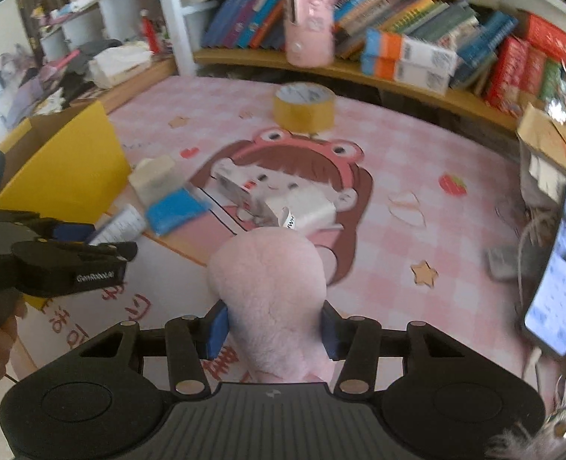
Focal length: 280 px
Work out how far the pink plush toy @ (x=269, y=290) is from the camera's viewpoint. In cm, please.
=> 11.5 centimeters.
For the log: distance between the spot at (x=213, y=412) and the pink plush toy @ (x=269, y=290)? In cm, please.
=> Roughly 7.0 centimeters in a straight line.
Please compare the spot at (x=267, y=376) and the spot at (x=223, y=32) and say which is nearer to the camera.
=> The nearer one is the spot at (x=267, y=376).
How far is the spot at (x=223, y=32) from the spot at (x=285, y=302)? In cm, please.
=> About 64.2 centimeters, straight-line.
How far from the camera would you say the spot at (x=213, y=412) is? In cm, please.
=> That's 4.6 centimeters.
